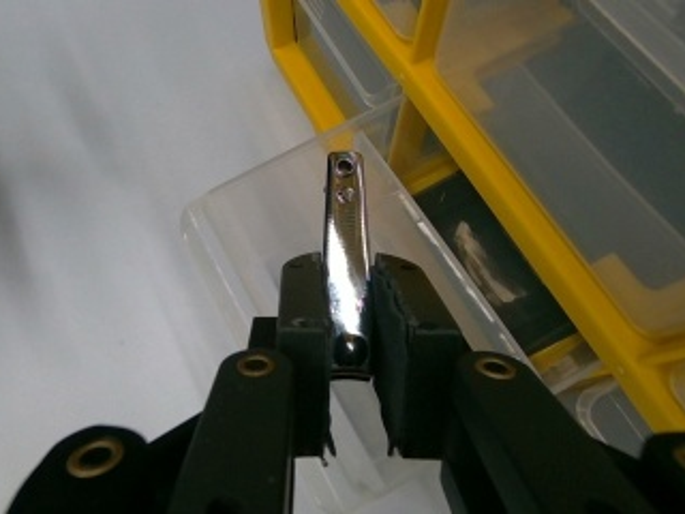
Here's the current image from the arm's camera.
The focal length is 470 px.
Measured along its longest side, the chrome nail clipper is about 0.048 m.
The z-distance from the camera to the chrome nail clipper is 0.092 m.
